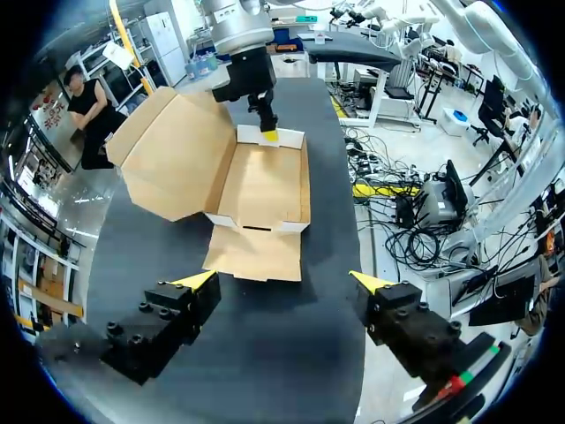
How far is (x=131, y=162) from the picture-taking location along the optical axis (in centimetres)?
16.6

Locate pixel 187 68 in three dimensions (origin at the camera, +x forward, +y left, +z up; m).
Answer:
(2.492, 1.864, 2.685)

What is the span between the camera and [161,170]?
203 millimetres

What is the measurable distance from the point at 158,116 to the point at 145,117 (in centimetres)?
2.2

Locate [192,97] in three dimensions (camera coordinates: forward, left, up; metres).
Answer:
(0.251, 0.156, 0.187)

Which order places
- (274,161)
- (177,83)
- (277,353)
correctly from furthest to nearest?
(177,83) → (274,161) → (277,353)

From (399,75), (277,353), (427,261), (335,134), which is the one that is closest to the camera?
(277,353)

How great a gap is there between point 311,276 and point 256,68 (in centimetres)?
33.3

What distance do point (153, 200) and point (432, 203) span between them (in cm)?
114.8

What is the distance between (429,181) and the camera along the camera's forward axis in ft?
2.714

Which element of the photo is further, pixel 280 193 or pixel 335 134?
pixel 335 134

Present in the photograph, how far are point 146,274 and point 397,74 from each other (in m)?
2.189

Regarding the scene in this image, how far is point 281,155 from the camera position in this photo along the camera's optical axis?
1.199ft

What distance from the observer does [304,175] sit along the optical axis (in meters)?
0.328

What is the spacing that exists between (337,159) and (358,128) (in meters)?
1.440

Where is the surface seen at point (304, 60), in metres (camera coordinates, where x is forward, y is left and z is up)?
(1.651, -0.231, 1.692)

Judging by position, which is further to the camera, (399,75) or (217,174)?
(399,75)

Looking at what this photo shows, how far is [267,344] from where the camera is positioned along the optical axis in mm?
222

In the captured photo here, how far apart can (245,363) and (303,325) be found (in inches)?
4.41

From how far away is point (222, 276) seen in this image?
0.280 metres

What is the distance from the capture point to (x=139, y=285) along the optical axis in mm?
275

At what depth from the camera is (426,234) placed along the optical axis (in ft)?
2.900

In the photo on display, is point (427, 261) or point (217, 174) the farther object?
point (427, 261)
